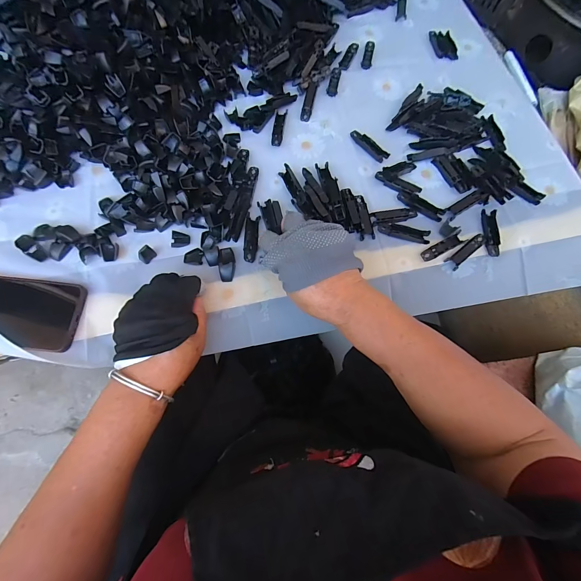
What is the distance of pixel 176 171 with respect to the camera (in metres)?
0.402

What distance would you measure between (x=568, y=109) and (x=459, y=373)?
64.1 cm

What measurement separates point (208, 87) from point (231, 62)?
72 mm

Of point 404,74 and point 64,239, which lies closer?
point 64,239

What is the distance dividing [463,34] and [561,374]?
573mm

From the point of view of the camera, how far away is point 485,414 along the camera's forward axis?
27.5 centimetres

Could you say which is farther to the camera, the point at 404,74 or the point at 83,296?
the point at 404,74

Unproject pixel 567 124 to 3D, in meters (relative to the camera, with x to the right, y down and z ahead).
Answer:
(0.526, -0.315, 0.604)

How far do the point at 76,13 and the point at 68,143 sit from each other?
6.16 inches

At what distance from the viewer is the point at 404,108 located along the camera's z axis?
47.4cm

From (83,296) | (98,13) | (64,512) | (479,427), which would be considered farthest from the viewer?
(98,13)

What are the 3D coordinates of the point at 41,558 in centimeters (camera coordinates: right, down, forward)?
(-17.6, 19.0, 22.5)

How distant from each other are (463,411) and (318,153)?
1.198 feet

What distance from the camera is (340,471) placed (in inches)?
9.29

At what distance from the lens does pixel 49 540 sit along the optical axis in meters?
0.230

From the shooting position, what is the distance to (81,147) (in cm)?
42.7

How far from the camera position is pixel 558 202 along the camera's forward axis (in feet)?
1.408

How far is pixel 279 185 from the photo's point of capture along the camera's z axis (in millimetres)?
431

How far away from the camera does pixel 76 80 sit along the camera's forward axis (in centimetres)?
39.6

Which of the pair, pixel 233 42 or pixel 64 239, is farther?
pixel 233 42

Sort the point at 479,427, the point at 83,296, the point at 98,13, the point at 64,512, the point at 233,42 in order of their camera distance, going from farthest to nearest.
the point at 233,42 → the point at 98,13 → the point at 83,296 → the point at 479,427 → the point at 64,512

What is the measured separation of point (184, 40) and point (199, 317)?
40.7 cm

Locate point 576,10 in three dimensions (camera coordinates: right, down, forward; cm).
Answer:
(53.3, -52.1, 59.1)
